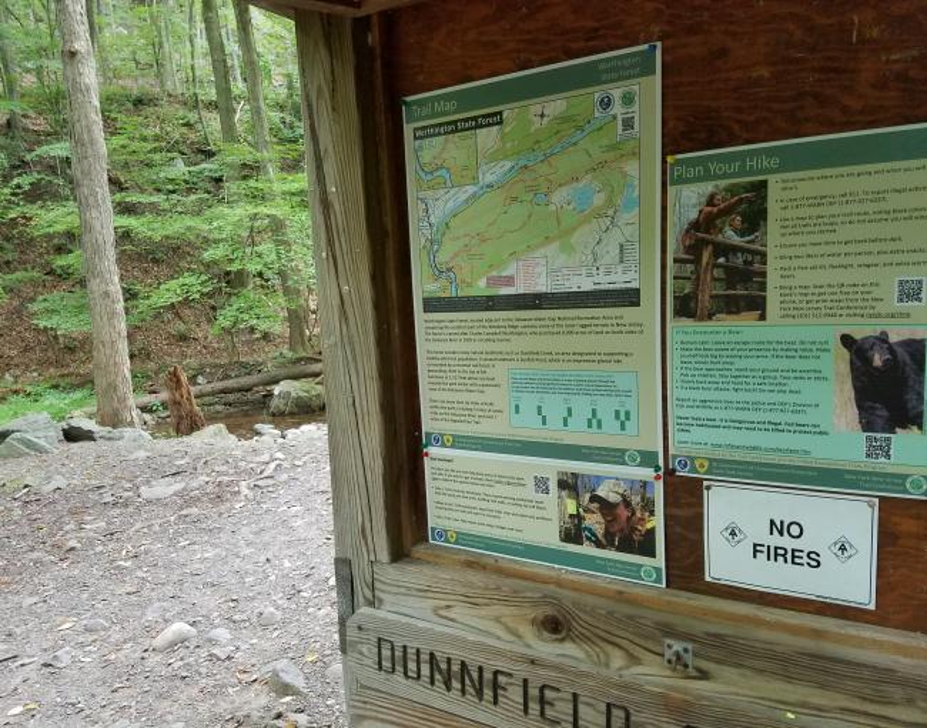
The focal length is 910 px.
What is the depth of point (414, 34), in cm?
167.1
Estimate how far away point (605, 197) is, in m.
1.512
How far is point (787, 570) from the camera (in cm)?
142.6
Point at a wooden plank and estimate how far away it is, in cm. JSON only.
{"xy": [347, 299], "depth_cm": 175.7}
